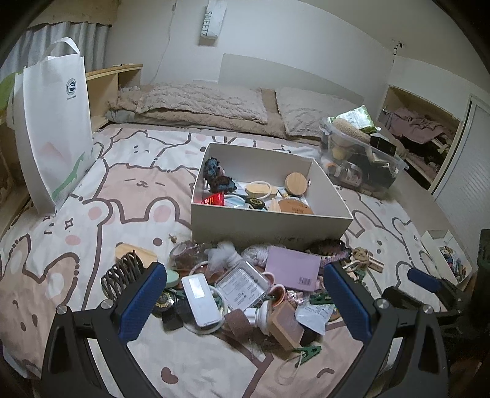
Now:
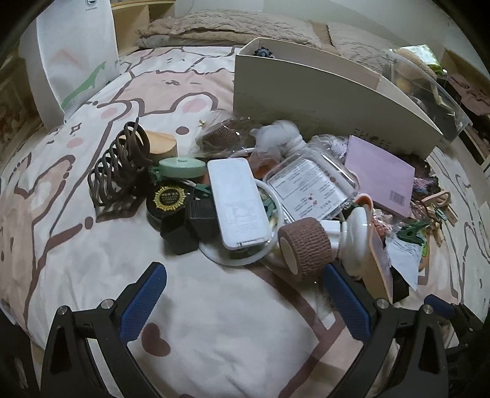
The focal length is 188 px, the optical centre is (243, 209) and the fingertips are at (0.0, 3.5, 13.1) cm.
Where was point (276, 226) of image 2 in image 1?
[223, 311]
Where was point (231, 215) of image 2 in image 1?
[199, 309]
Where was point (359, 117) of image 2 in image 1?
[279, 229]
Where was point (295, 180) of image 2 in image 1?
[233, 283]
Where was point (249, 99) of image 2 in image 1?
[202, 229]
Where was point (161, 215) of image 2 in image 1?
[160, 310]
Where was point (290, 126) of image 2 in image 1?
[229, 247]
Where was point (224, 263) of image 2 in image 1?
[198, 332]
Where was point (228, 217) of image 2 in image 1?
[197, 311]
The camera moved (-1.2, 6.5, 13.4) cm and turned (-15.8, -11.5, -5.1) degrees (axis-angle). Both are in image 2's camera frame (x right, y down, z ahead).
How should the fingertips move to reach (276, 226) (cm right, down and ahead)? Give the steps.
In image 1: (223, 311)
Lens distortion: too large to triangulate
Depth ≈ 15.7 cm
Right of the camera = (x − centre x) × depth / focal length = (276 − 243) × 15.7 / 188 = 2.8 cm
Down from the camera = (y − centre y) × depth / focal length = (226 − 209) × 15.7 / 188 = 1.4 cm
Offset = (right, down, depth) − fingertips = (2.8, 1.4, 15.7) − (0.0, 3.5, 13.1) = (2.8, -2.1, 2.6) cm
Between the fingers? no
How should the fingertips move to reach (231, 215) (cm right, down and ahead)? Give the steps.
In image 1: (199, 309)
Lens distortion: too large to triangulate
Depth ≈ 14.4 cm
Right of the camera = (x − centre x) × depth / focal length = (231 − 243) × 14.4 / 188 = -0.9 cm
Down from the camera = (y − centre y) × depth / focal length = (215 − 209) × 14.4 / 188 = 0.5 cm
Offset = (right, down, depth) − fingertips = (-0.9, 0.5, 14.4) − (0.0, 3.5, 13.1) = (-0.9, -3.0, 1.3) cm
Between the fingers? no
